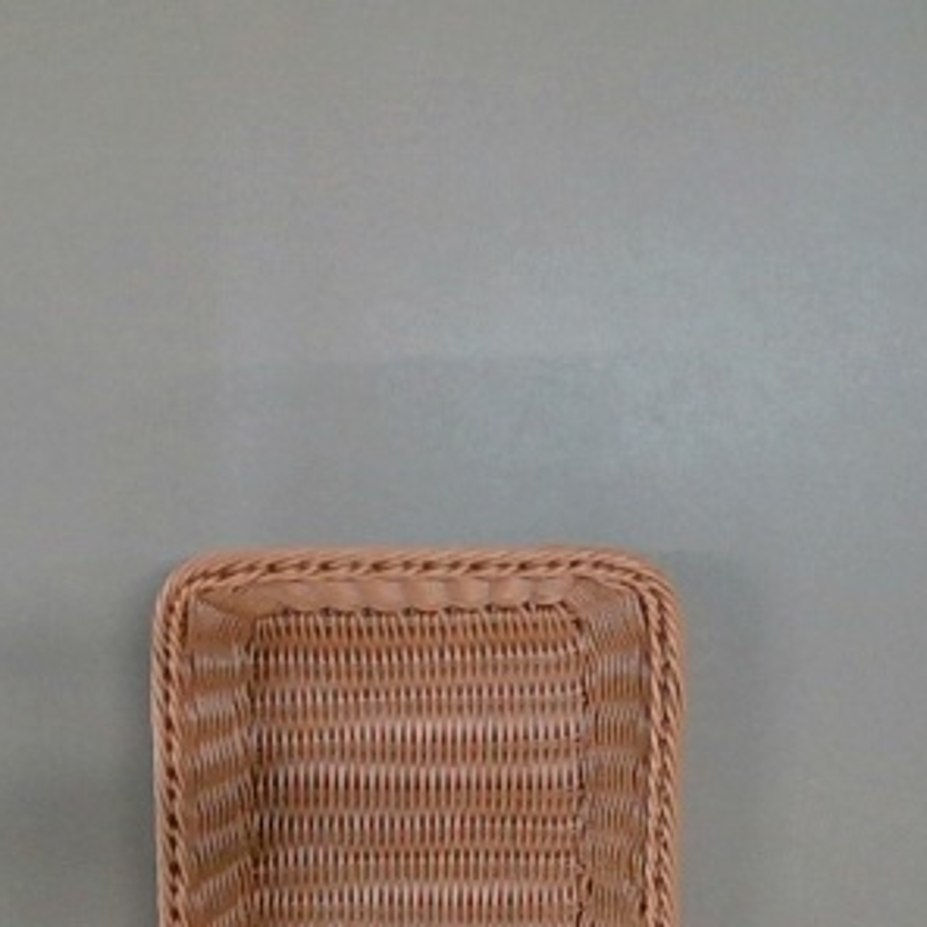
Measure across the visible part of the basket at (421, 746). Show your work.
Physical size ≈ 24.1 cm
Edges: (159, 903), (673, 898)
Apparent size = √((673 − 159)² + (903 − 898)²) = 514 px
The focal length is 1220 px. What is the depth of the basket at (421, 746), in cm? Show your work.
Distance from the camera = focal length × physical size / apparent size = 1220 × 24.1 / 514 = 57.2 cm
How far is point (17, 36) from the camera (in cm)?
59.2
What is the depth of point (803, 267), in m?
0.602
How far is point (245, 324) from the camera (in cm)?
60.4
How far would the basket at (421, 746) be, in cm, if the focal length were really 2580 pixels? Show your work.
Distance from the camera = focal length × physical size / apparent size = 2580 × 24.1 / 514 = 121.0 cm
